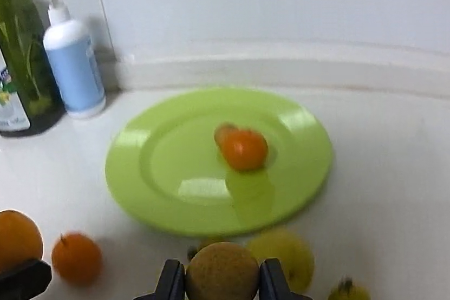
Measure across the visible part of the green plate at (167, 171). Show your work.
Actual span ≈ 21.7 cm
Edges: (106, 162), (331, 162)
Span in pixels = 331 - 106 = 225 px
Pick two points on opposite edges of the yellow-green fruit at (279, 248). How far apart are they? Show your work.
Actual span ≈ 4.4 cm
Edges: (261, 233), (312, 277)
Span in pixels = sqrt((312 - 261)^2 + (277 - 233)^2) = 67 px
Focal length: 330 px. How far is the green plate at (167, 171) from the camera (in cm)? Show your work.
Distance = focal length * actual span / span in pixels = 330 * 21.7 / 225 = 31.8 cm
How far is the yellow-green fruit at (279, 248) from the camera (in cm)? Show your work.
Distance = focal length * actual span / span in pixels = 330 * 4.4 / 67 = 21.7 cm
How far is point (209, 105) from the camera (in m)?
0.39
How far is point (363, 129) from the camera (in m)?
0.36
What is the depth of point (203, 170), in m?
0.32
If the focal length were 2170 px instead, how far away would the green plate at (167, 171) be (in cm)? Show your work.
Distance = focal length * actual span / span in pixels = 2170 * 21.7 / 225 = 209.3 cm
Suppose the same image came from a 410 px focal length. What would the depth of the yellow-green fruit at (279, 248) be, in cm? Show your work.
Distance = focal length * actual span / span in pixels = 410 * 4.4 / 67 = 26.9 cm
